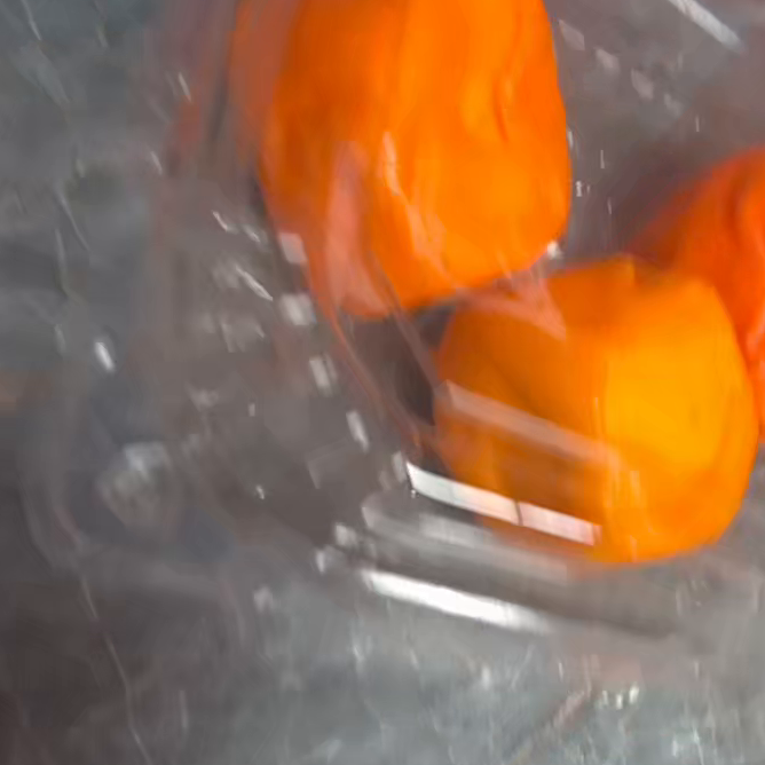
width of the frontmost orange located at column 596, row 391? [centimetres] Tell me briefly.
Best guess: 7.0 centimeters.
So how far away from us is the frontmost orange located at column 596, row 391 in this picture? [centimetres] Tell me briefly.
Somewhere near 15.8 centimeters.
